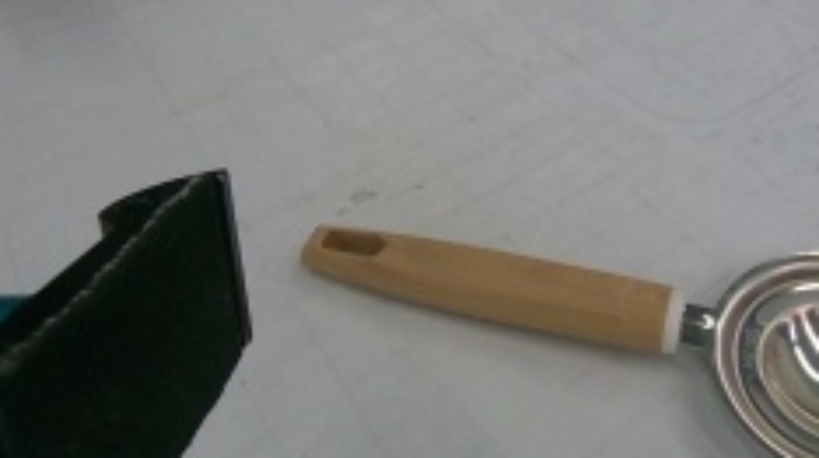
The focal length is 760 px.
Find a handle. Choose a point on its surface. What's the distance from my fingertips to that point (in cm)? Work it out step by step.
Where the fingertips would meet: at (581, 211), depth: about 11.2 cm
Handle: at (495, 281), depth: about 22.6 cm
Ahead = object depth - fingertip depth = 22.6 - 11.2 = 11.4 cm
Right of the fingertips: about -1.6 cm
Down from the fingertips: about 2.8 cm
Distance = sqrt(ahead^2 + right^2 + down^2) = sqrt(11.4^2 + (-1.6)^2 + 2.8^2) = 11.8 cm
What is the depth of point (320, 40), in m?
0.345
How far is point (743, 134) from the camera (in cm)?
29.3
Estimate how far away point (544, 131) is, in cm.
29.6
